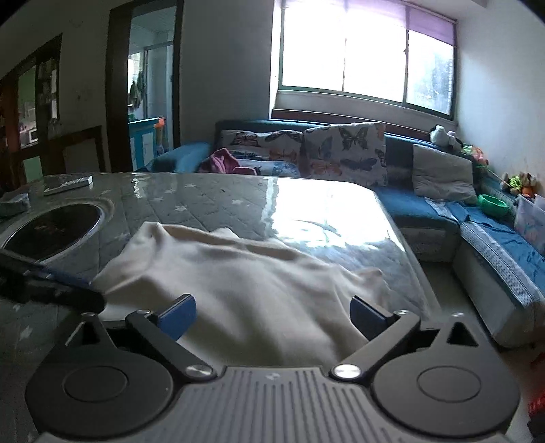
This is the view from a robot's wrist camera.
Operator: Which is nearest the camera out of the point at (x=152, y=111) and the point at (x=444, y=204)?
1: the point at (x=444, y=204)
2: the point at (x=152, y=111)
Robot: 1
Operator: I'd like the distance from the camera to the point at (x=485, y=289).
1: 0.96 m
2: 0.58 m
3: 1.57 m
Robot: 1
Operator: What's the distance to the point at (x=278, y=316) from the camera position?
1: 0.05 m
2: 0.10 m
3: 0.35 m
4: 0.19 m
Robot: 4
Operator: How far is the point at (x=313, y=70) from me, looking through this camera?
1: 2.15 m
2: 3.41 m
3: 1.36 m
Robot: 1
